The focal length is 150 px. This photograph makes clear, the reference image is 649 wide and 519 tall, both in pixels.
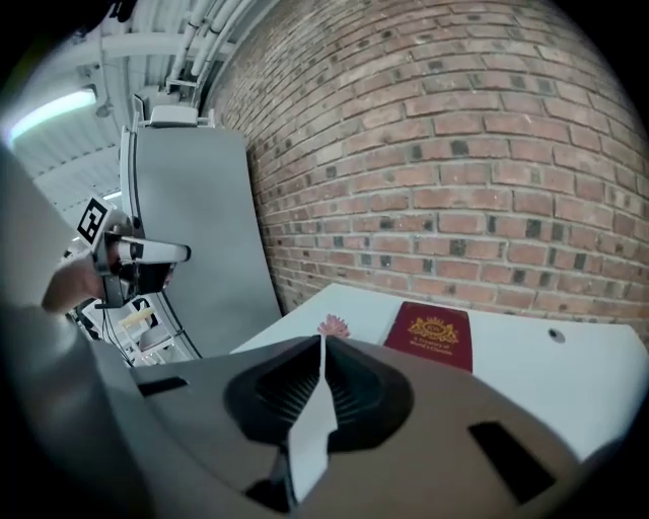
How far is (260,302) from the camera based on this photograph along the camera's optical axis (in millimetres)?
769

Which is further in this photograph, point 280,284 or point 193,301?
point 280,284

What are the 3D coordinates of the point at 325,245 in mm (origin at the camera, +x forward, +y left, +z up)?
(581, 4, 51)

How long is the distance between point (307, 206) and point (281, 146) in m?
0.300

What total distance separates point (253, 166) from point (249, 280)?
2.015 ft

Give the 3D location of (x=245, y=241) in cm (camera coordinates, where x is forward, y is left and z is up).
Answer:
(68.4, 38.5, 8.3)

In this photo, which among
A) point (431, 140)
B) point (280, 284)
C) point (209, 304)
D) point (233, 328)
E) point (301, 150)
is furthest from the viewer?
point (280, 284)

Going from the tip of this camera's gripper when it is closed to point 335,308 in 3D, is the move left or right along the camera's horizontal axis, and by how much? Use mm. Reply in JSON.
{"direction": "right", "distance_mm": 34}

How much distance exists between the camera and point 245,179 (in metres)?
0.641

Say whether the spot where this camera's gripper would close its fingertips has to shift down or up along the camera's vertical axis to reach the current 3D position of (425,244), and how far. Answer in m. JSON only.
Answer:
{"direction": "up", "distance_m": 0.091}

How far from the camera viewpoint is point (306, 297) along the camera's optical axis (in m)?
0.772

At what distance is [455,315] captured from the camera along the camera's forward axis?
0.859ft

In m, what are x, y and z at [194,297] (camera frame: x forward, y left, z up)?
(0.507, 0.543, -0.158)

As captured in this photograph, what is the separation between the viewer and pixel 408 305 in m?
0.336

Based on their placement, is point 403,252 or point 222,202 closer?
point 403,252

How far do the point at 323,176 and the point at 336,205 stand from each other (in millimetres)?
108

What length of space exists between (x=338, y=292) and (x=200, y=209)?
25.19 inches

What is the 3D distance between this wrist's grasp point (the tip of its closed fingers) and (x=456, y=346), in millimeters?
276

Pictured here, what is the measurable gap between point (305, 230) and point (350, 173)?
0.943 feet

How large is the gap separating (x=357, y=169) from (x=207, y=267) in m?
0.674

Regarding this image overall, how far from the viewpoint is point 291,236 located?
692 mm

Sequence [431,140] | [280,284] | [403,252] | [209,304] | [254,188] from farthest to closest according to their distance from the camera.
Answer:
[280,284], [254,188], [209,304], [403,252], [431,140]

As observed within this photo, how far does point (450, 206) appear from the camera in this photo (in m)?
0.295

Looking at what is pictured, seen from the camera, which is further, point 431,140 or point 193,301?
point 193,301

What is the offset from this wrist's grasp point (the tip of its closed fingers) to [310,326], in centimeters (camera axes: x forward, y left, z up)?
(28.0, 3.4, -12.8)

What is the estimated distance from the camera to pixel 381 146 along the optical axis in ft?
1.126

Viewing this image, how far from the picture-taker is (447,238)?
1.056 feet
